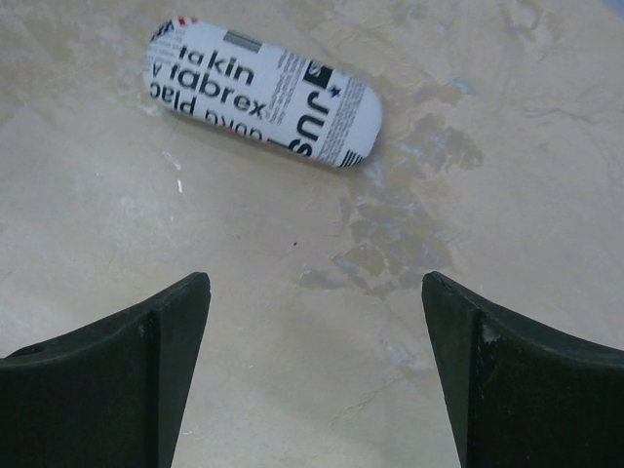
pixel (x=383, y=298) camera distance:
11 inches
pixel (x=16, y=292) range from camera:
10 inches
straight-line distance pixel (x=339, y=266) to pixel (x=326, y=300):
1 inch
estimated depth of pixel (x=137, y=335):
4 inches
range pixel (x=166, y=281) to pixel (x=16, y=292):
4 inches
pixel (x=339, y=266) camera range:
11 inches
